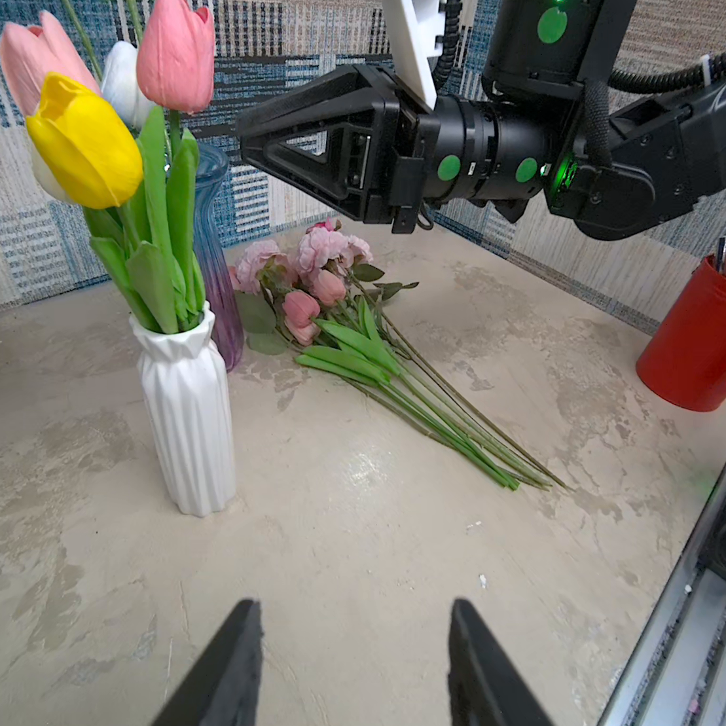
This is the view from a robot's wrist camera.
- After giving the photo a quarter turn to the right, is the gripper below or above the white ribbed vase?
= below
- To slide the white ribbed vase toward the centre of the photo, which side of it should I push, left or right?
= left
